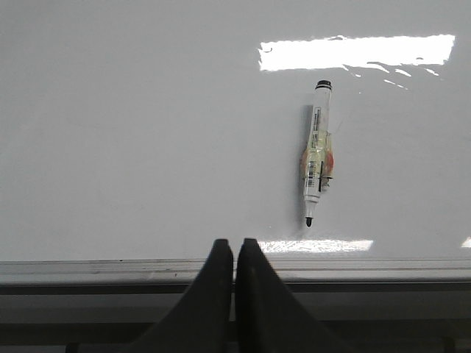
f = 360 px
left or right of the jaws: the marker
Tell me briefly.
right
How far does the marker lie from the point of view of this shot? Tell me briefly.
Close to 0.322 m.
